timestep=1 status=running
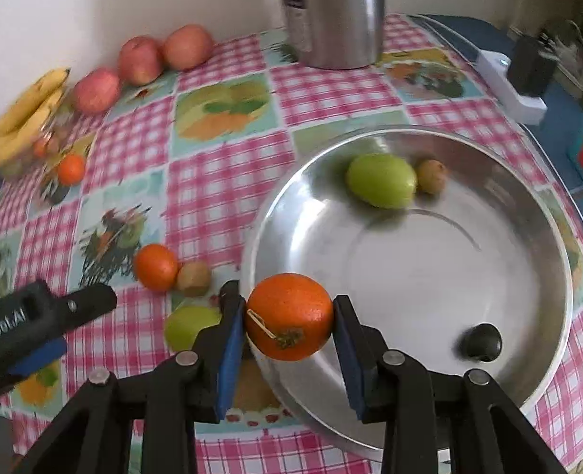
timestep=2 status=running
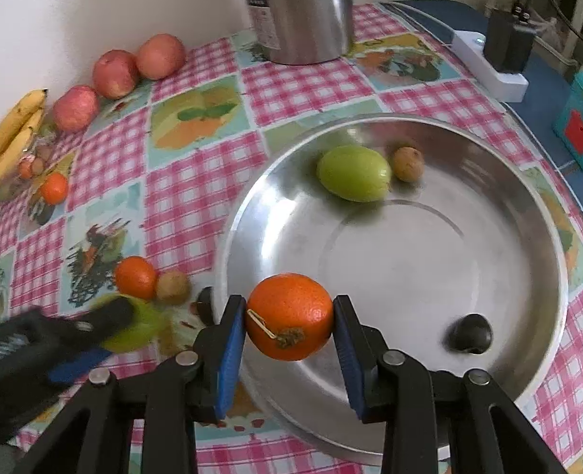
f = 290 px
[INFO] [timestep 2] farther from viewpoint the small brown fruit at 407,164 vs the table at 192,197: table
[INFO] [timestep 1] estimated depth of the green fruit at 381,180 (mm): 192
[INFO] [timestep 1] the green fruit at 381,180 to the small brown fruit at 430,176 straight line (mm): 45
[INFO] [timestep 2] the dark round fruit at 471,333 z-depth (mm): 142
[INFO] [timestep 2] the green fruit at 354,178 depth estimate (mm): 188
